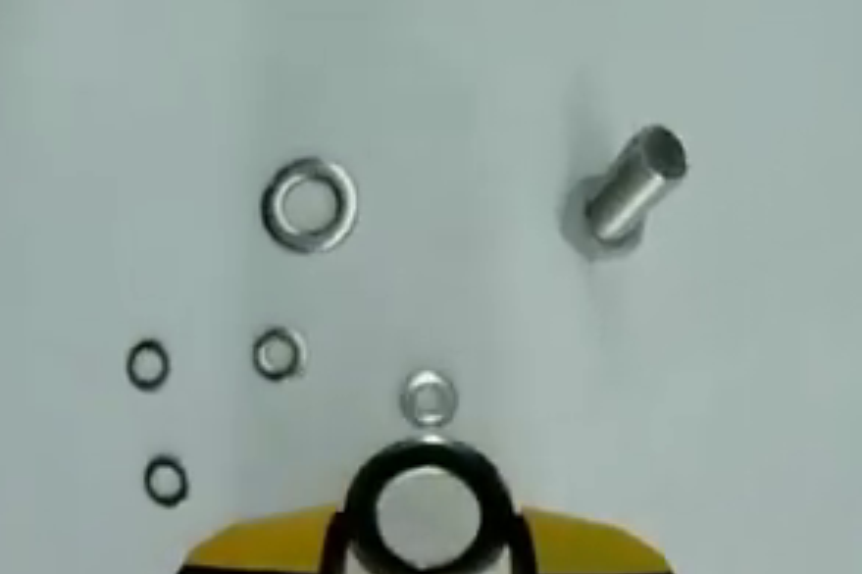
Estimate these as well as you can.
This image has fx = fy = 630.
For the small washer at (x=307, y=172), the width is 0.035m.
The small washer at (x=307, y=172) lies at roughly 0.234m from the camera.
